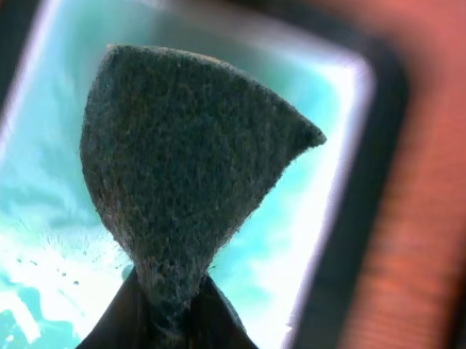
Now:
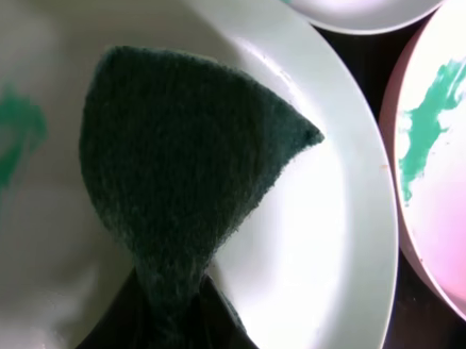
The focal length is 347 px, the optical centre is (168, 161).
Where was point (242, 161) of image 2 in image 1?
moved
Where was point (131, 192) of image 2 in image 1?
moved
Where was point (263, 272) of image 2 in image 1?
out of view
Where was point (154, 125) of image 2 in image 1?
moved
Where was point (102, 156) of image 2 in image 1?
moved
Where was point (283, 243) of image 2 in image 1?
out of view
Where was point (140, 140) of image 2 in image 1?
moved
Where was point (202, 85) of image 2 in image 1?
moved
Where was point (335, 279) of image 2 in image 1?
out of view
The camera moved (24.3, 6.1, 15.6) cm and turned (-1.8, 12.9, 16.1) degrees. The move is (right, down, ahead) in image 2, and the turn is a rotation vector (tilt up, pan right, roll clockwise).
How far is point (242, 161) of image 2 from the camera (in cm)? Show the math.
In image 1: it moved, so can't triangulate
Depth ~ 7.9 cm
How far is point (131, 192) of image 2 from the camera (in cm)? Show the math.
In image 1: it moved, so can't triangulate
Depth ~ 7.8 cm
